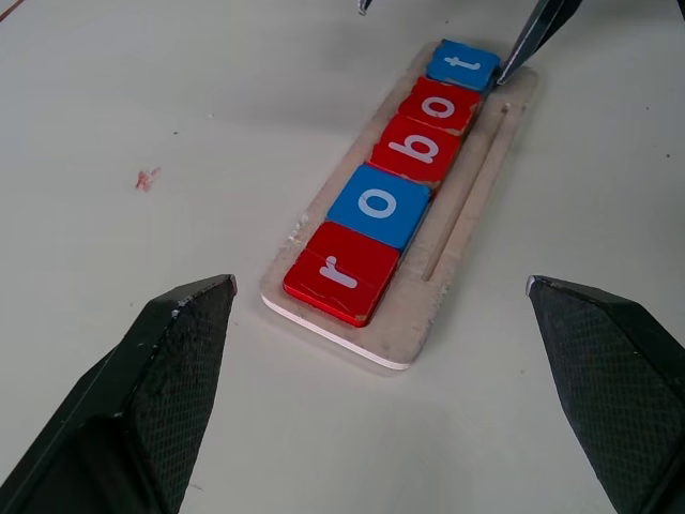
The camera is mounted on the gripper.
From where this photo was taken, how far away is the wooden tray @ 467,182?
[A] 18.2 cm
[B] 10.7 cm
A
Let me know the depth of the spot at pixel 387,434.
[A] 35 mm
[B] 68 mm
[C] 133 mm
C
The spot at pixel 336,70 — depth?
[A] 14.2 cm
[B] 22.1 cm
B
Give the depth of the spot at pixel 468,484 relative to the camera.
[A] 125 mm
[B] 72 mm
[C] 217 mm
A
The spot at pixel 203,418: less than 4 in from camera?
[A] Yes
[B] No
A
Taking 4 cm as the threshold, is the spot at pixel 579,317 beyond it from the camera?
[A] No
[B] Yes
B
